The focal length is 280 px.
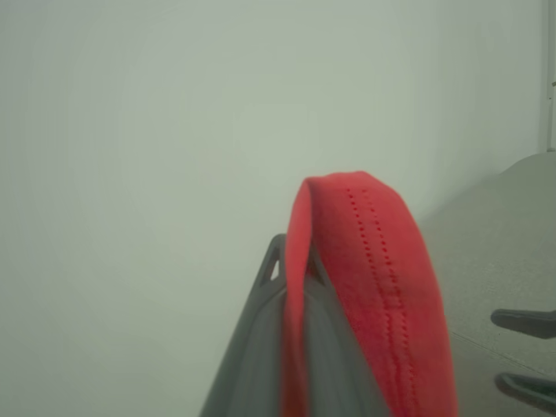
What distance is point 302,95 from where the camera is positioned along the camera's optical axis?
60.9 centimetres

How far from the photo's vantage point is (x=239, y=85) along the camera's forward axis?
53.7 cm

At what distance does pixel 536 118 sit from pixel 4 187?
1586 mm

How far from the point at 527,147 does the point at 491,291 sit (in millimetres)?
971

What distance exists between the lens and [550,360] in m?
0.315

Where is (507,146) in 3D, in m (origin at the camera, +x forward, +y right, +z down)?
(0.994, 0.862, -0.234)

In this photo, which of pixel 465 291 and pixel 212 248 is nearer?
pixel 465 291

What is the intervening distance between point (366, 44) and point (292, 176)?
36.1 centimetres

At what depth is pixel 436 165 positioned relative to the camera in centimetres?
88.4

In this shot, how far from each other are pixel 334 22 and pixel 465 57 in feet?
1.743

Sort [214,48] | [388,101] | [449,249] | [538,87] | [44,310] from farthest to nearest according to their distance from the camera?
1. [538,87]
2. [388,101]
3. [449,249]
4. [214,48]
5. [44,310]

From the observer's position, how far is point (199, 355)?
1.930ft

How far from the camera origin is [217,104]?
0.522 m

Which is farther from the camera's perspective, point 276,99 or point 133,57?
point 276,99

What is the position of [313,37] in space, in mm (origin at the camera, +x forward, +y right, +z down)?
(593, 75, -356)

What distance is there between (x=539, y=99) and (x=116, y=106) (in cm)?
141.4

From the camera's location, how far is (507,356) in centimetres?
34.3

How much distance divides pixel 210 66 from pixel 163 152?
17.0cm

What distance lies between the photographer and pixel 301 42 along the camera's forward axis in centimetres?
58.3

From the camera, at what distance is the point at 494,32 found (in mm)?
894

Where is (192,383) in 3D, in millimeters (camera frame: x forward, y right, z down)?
(592, -183, 375)

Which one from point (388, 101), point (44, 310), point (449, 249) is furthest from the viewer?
point (388, 101)

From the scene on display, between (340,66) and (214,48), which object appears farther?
(340,66)
